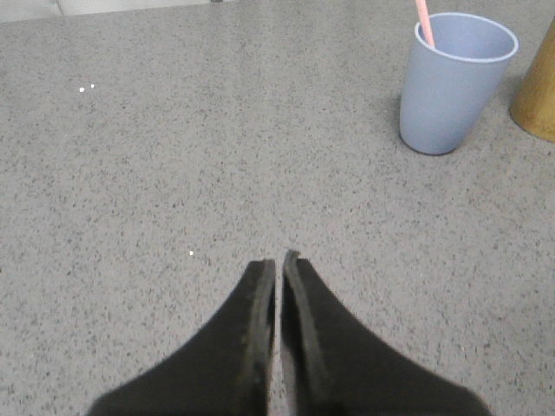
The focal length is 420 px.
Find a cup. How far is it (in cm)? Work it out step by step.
Pixel: (453, 77)
Opposite edges: (408, 60), (486, 102)
Apparent size = √((486 − 408)² + (102 − 60)²) = 89 px
True size ≈ 7.0 cm
Distance from the camera = focal length × true size / apparent size = 420 × 7.0 / 89 = 33.0 cm
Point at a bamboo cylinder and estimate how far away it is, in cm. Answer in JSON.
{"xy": [532, 108], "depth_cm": 40.9}
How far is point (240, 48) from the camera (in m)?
0.523
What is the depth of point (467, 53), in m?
0.377
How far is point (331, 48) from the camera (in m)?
0.530
